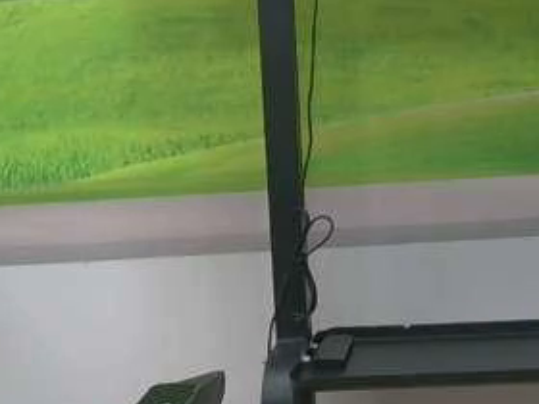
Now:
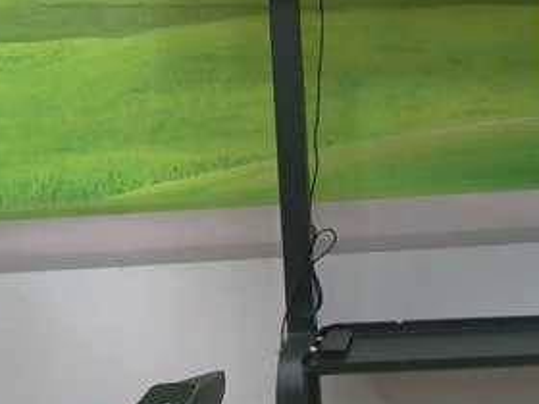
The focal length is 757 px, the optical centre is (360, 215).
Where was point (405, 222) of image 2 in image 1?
[413, 210]
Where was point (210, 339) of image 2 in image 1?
[188, 346]
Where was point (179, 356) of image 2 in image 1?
[153, 365]
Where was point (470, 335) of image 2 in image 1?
[492, 343]
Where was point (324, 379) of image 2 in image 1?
[320, 395]
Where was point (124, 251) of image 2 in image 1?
[89, 243]
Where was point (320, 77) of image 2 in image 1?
[316, 43]
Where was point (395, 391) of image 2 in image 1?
out of view
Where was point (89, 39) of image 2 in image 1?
out of view
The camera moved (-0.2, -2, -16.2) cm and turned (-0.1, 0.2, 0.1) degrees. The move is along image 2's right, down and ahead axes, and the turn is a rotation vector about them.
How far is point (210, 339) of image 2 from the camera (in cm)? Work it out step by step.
In image 1: (188, 346)
Lens distortion: small
Without the rotation = (188, 346) rotated by (0.1, -0.2, -0.1) degrees = (185, 345)
Disparity in x = 185 − 210 = -25 px
Pixels from centre = 185 − 360 = -175 px
Depth = (focal length × move right − pixels from centre × move ahead) / disparity = (757 × (-0.2) − (-175) × (-16.2)) / (-25) = (-151.4 − 2835) / (-25) = -2986.4 / (-25) = 119.5 cm
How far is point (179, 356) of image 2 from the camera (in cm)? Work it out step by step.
In image 1: (153, 365)
Lens distortion: small
Without the rotation = (153, 365) rotated by (0.1, -0.2, -0.1) degrees = (150, 364)
Disparity in x = 150 − 179 = -29 px
Pixels from centre = 150 − 360 = -210 px
Depth = (focal length × move right − pixels from centre × move ahead) / disparity = (757 × (-0.2) − (-210) × (-16.2)) / (-29) = (-151.4 − 3402) / (-29) = -3553.4 / (-29) = 122.5 cm
